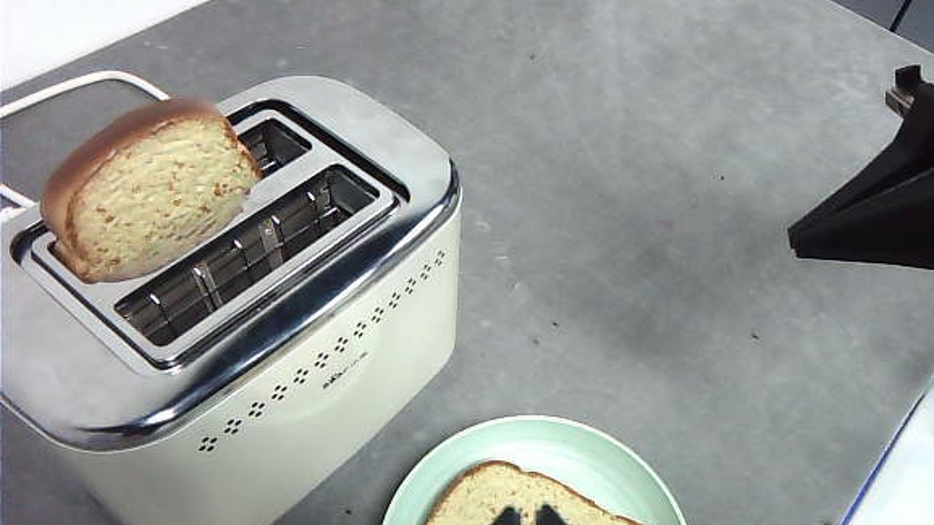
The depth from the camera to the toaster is 0.328 meters.
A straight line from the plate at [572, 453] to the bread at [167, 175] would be 0.311 meters long.
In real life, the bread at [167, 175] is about 0.104 meters long.
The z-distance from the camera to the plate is 0.529 meters.
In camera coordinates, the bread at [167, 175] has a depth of 0.368 meters.
